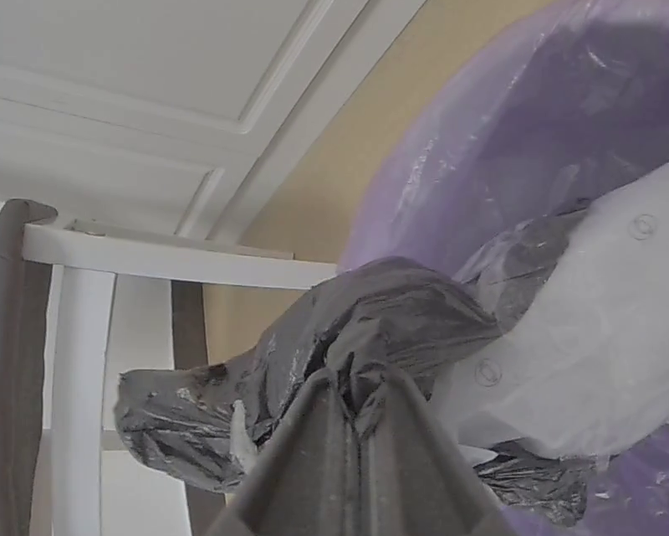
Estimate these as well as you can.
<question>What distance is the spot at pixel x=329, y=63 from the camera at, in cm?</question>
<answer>60.6 cm.</answer>
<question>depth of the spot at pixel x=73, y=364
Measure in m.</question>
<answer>0.302 m.</answer>
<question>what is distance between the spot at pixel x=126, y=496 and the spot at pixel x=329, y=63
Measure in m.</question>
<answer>0.997 m.</answer>
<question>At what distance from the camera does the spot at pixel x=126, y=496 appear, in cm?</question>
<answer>91.3 cm.</answer>
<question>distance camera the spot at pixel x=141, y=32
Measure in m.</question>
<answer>0.483 m.</answer>
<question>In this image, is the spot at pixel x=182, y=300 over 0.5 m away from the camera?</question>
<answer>Yes.</answer>
